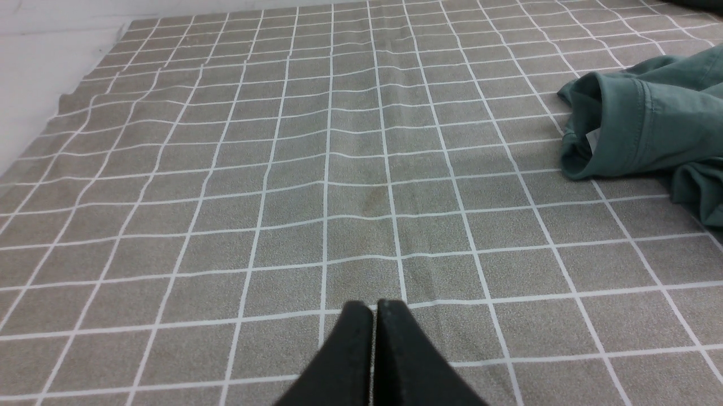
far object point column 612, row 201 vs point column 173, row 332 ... point column 612, row 201
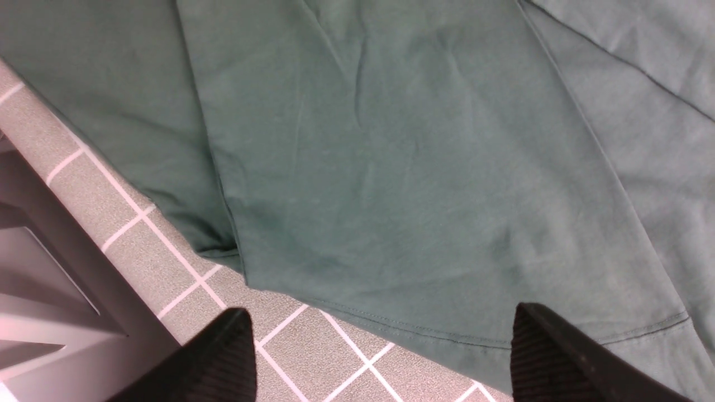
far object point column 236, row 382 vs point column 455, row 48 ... point column 455, row 48
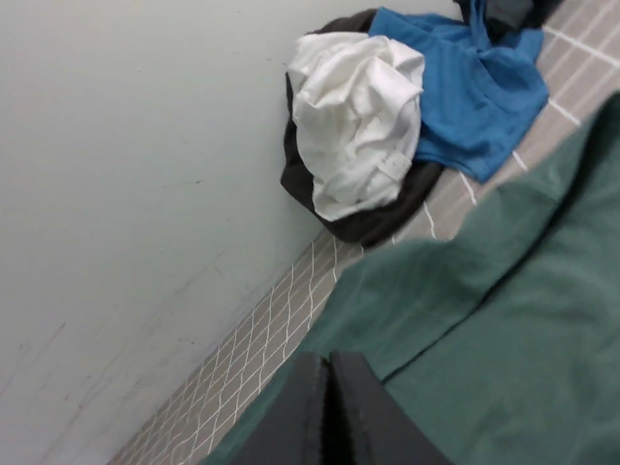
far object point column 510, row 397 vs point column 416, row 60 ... point column 416, row 60
